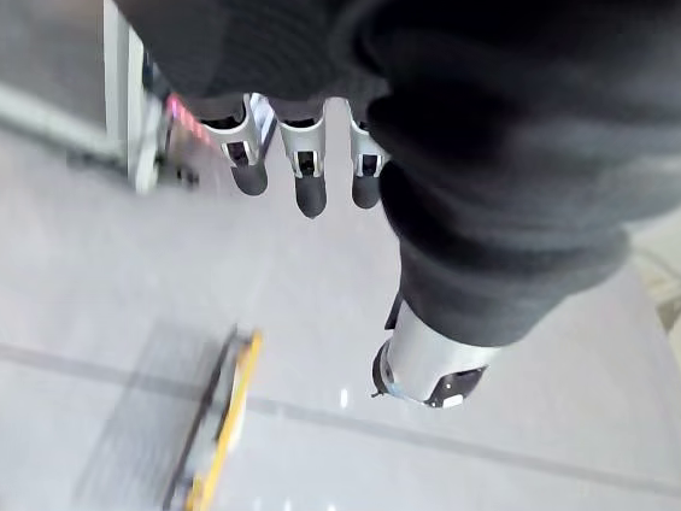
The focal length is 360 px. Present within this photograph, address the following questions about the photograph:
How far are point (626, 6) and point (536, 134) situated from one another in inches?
1.03

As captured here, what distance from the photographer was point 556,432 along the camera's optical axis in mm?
864

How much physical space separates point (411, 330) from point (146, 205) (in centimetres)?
64.1

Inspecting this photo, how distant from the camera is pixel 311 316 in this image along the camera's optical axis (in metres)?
0.760

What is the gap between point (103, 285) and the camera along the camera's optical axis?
60.2cm

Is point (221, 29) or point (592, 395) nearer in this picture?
point (221, 29)

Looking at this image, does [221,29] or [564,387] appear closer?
[221,29]

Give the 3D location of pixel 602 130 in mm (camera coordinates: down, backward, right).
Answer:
(-28, -79, 58)

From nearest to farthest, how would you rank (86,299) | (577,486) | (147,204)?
(86,299) → (147,204) → (577,486)

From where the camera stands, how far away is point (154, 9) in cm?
6.7

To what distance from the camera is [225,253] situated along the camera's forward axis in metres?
0.731

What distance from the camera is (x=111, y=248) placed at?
0.629 metres

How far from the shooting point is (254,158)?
0.201m

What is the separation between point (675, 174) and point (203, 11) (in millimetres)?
120

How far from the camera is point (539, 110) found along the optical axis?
0.077 metres

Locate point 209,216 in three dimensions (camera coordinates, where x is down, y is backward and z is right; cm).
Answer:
(-7.8, -74.5, -26.5)

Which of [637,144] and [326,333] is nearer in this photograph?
[637,144]

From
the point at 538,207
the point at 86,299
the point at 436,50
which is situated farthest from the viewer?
the point at 86,299

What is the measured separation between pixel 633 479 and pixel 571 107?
128.5 cm

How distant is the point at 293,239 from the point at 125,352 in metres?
0.376

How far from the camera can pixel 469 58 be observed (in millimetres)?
62

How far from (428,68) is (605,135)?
4.7cm

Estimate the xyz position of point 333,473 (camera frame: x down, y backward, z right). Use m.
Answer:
(0.383, -0.637, -0.013)
